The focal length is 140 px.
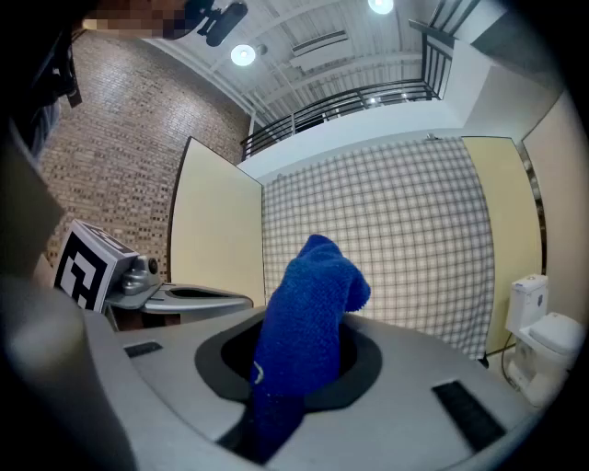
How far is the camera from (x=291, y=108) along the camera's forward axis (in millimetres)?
3015

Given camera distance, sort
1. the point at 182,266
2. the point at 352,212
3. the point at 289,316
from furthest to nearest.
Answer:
the point at 352,212 → the point at 182,266 → the point at 289,316

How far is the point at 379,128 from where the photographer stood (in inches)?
34.68

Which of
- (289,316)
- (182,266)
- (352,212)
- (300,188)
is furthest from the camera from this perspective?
(300,188)

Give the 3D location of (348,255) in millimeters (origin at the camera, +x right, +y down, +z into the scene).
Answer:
(373, 135, 920)

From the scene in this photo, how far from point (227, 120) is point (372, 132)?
3.259 metres

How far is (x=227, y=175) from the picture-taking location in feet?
3.348

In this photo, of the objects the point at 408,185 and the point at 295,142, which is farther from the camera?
the point at 295,142

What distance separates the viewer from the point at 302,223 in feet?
3.698

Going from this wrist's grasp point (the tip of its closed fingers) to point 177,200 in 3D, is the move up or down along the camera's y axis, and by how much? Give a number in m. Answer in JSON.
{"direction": "up", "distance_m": 0.272}

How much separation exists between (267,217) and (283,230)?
0.801 feet

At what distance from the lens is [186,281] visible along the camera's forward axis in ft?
2.361

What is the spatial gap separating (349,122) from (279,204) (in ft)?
3.365

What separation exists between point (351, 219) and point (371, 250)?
254 mm

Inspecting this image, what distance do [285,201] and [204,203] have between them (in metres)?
0.667

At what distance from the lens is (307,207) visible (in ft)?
3.642

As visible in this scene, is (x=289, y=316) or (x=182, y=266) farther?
(x=182, y=266)

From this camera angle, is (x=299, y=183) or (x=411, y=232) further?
(x=299, y=183)

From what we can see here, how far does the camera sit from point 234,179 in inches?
42.50

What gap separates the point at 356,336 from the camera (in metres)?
0.062

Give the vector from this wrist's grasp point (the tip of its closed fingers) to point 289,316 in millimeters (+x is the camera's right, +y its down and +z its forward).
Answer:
(4, -9, -38)

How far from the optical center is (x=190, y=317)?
0.277ft

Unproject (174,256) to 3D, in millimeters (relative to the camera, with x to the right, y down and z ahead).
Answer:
(-709, 121, 669)

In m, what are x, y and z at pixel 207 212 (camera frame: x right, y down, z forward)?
(-0.609, -0.160, 0.879)

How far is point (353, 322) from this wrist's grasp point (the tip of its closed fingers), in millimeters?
55

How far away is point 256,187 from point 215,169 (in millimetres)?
455

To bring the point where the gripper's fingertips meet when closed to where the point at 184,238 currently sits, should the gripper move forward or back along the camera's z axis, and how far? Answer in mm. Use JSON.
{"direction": "forward", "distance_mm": 626}
